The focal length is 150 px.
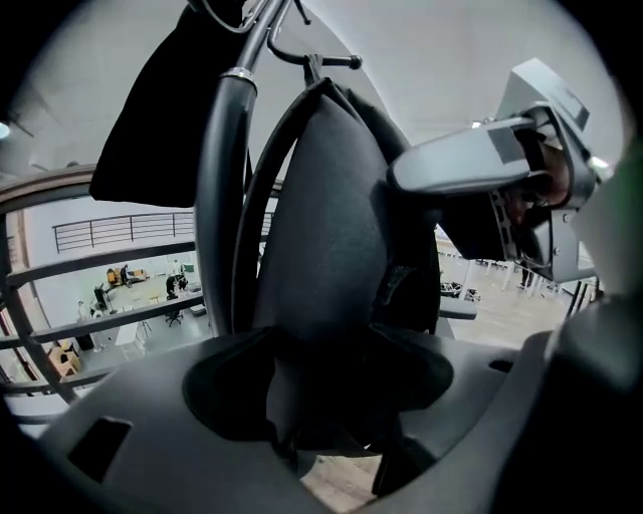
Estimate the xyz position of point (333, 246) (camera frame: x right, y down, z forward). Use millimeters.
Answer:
(7, -4, 83)

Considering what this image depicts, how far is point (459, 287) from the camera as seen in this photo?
1.66m

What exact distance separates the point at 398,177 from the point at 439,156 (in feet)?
0.07

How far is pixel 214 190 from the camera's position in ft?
0.33

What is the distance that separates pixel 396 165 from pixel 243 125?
0.426ft

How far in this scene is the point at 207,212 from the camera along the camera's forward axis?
10.4 centimetres

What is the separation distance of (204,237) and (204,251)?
1.2cm

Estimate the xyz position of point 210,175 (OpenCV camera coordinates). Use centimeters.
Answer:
(-8.8, -6.3, 9.8)

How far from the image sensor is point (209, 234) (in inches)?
4.25

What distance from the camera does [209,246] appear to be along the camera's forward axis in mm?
110

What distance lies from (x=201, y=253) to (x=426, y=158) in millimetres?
168

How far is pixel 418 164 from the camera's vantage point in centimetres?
5.7

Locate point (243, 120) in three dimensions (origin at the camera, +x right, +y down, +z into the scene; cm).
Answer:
(-6.7, -11.6, 9.8)

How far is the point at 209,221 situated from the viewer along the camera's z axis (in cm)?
10.6

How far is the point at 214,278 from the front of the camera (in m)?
0.12

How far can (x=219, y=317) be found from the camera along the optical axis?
13.1 cm
